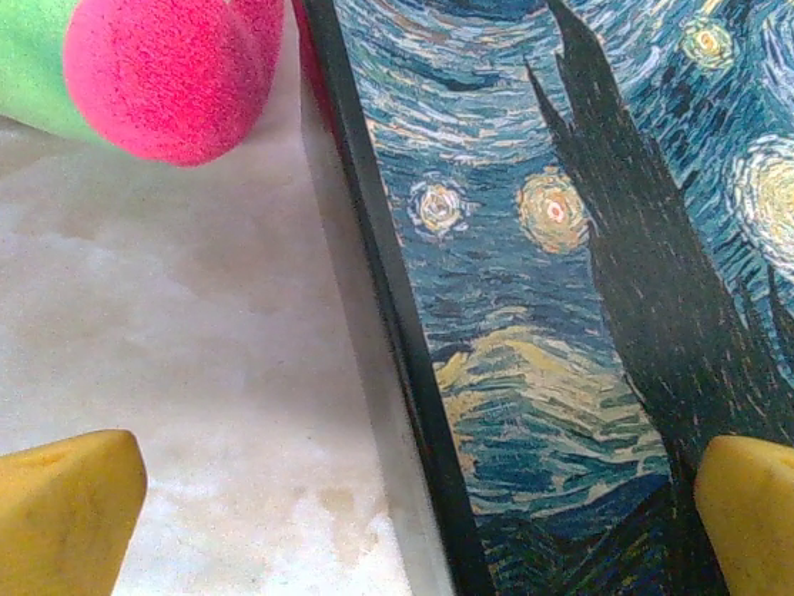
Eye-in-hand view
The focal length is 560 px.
For the box at (x=613, y=197), what's the left/right correction for the gripper?

The side offset from the fingertips to the box at (x=613, y=197) works out to 3.5 cm to the right.

Determine the vertical component, in the gripper camera image, of the box at (x=613, y=197)'s offset from the gripper's pointing line.

To line the gripper up with the box at (x=613, y=197) in its own frame, it must move 3.7 cm up.

Along the tool's pointing axis, how far past the tip is the box at (x=613, y=197)?

Looking down the gripper's axis, the fingertips are behind the box at (x=613, y=197) by 2.9 cm.

